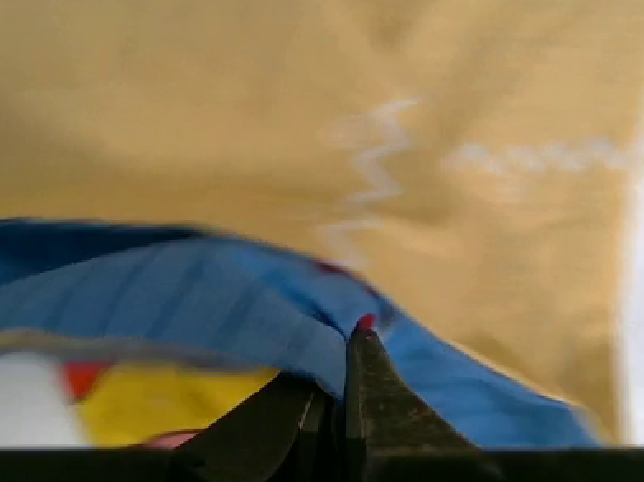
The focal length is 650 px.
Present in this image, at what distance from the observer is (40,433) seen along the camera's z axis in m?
0.222

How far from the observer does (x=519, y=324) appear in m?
0.234

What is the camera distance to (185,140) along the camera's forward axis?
19.3 cm

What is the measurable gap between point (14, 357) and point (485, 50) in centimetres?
17.9

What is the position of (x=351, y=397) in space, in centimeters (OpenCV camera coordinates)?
(0.5, 2.4, 9.9)

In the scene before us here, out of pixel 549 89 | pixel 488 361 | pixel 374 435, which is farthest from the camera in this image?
pixel 488 361

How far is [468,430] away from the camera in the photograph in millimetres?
239

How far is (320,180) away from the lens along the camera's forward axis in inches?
7.83

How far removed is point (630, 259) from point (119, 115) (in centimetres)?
19.2

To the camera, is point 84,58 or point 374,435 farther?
point 84,58

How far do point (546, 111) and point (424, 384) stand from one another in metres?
0.104

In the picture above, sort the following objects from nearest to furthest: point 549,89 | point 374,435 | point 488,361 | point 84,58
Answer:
point 374,435 < point 84,58 < point 549,89 < point 488,361

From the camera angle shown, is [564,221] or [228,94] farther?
[564,221]

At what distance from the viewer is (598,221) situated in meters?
0.230

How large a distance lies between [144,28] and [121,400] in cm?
11.8

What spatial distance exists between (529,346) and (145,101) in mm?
159

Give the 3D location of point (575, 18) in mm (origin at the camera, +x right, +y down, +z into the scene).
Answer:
(83, -73, 207)

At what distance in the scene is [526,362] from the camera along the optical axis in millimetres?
239

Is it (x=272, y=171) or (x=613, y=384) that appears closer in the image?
(x=272, y=171)

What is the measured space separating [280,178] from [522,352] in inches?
4.50

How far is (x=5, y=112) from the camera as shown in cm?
18.7

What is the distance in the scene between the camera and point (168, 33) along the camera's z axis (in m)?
0.190

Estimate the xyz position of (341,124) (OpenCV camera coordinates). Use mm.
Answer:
(6, -35, 194)
